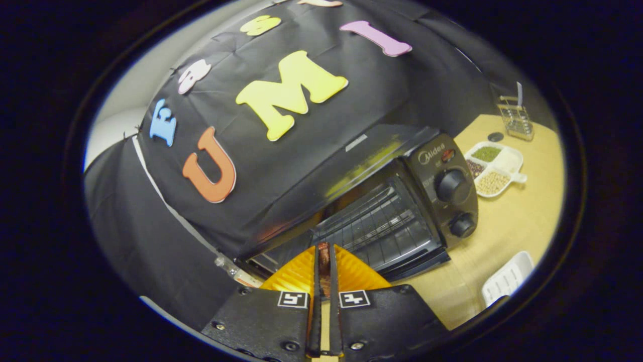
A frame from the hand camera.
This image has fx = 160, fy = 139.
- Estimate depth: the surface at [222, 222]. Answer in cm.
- Approximately 60.9 centimeters.
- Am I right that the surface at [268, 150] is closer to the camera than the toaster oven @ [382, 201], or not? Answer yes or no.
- no
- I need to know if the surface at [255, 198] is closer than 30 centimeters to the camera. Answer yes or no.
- no
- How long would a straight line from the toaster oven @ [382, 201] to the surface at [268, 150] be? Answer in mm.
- 405 millimeters
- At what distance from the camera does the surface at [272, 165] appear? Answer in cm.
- It's about 53.2 centimeters away.
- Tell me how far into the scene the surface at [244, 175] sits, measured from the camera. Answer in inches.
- Its depth is about 21.4 inches.
